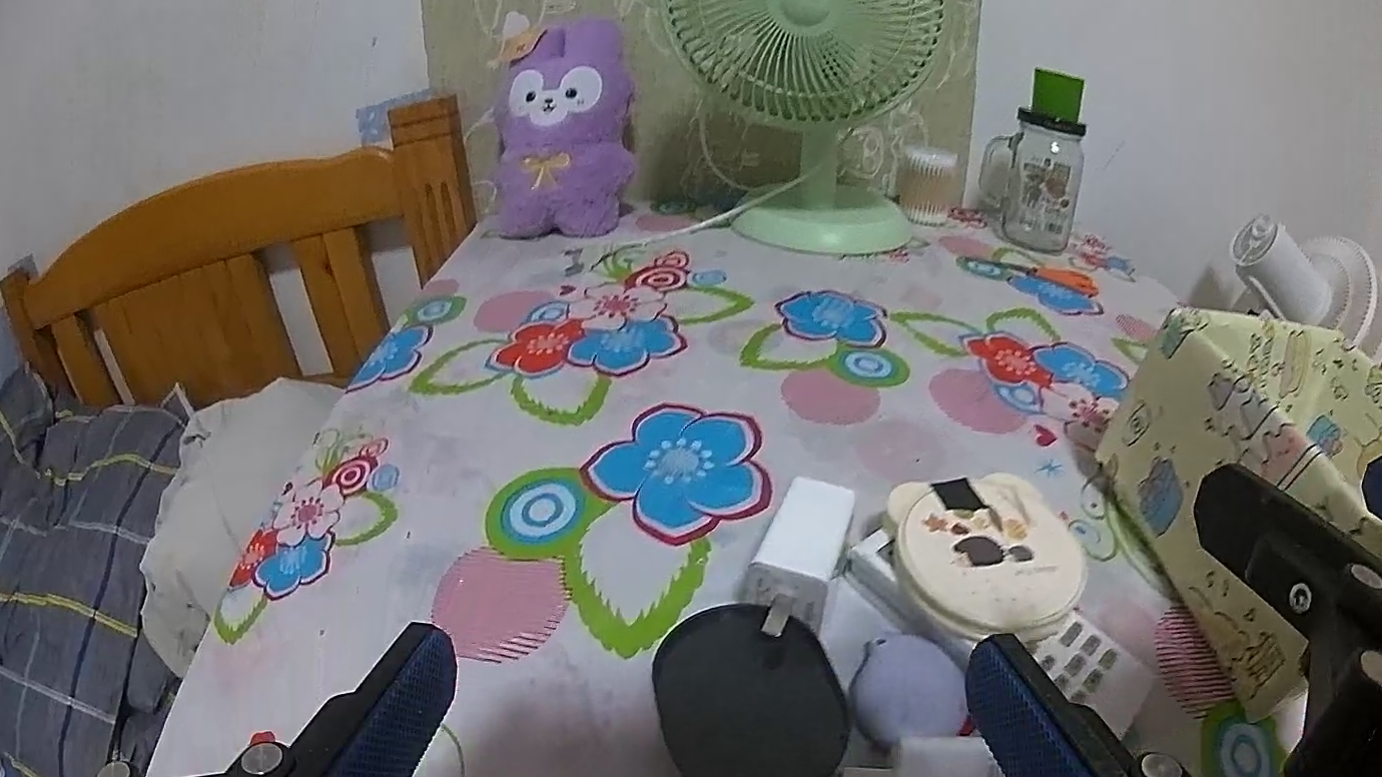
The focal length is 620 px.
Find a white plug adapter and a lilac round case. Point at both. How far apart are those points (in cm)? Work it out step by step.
White plug adapter: at (801, 545), depth ≈ 19.7 cm
Lilac round case: at (906, 685), depth ≈ 18.1 cm
Difference in the image plane ≈ 5.6 cm
Depth difference = 19.7 - 18.1 = 1.6 cm
Distance = sqrt(difference in the image plane^2 + depth difference^2) = sqrt(5.6^2 + 1.6^2) = 5.8 cm
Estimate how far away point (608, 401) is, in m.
0.326
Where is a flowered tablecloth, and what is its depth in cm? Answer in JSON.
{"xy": [541, 415], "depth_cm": 31.7}
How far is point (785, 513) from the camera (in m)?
0.208
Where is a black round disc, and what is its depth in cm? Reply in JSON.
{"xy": [751, 715], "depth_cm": 16.9}
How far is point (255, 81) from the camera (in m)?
0.470
